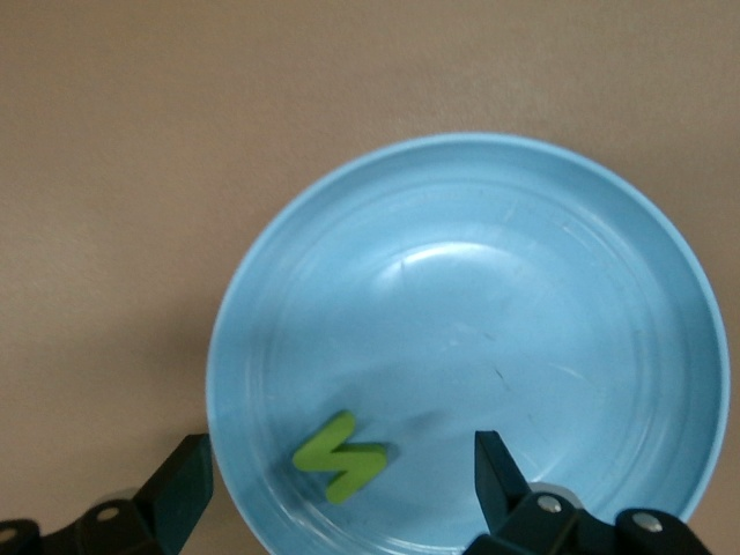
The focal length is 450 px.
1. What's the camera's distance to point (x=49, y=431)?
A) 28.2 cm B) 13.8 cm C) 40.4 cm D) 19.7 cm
D) 19.7 cm
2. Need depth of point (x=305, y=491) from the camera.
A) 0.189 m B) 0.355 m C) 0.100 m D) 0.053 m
A) 0.189 m
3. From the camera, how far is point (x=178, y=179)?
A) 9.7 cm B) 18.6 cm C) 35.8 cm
B) 18.6 cm
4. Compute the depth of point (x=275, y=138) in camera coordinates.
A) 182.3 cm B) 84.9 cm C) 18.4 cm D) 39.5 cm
C) 18.4 cm
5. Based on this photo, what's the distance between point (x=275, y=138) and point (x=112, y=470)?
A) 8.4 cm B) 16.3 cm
B) 16.3 cm
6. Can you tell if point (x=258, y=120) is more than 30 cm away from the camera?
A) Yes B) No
B) No
